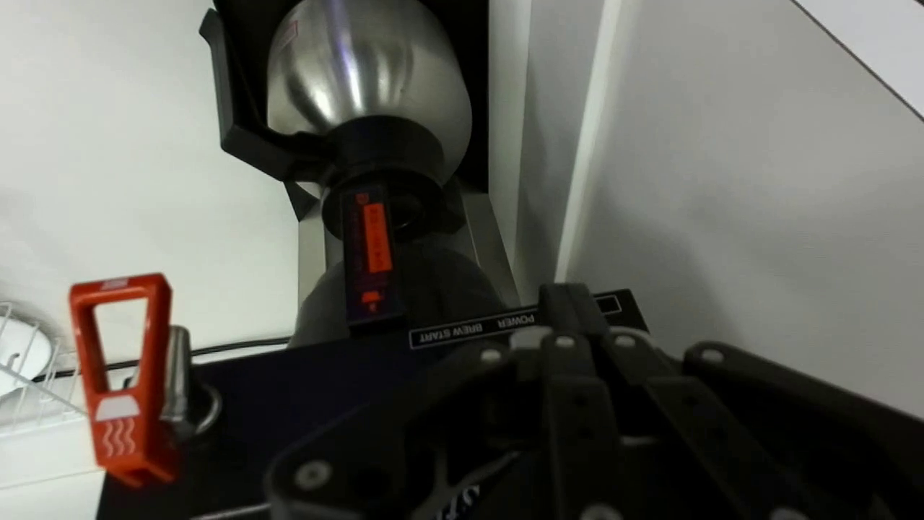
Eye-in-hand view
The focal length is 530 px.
(1) What's the overall length of the red tap handle at (138, 390) (centimetres)? Return JSON.
Solution: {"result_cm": 6.6}
